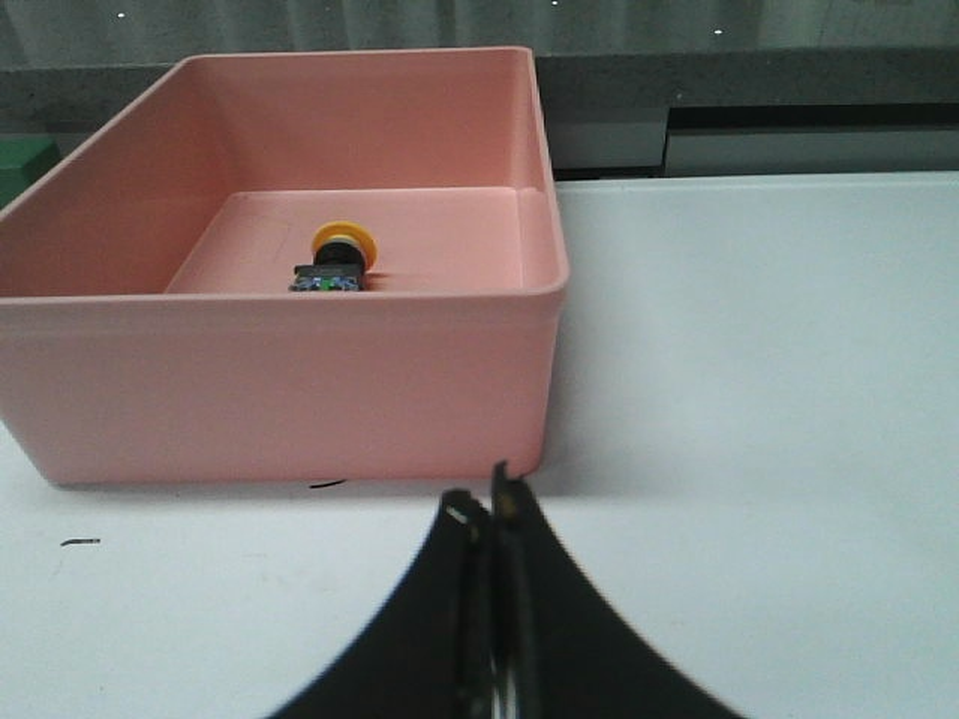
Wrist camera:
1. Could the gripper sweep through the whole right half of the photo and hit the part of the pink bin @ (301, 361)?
no
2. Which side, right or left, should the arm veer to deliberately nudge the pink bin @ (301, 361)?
left
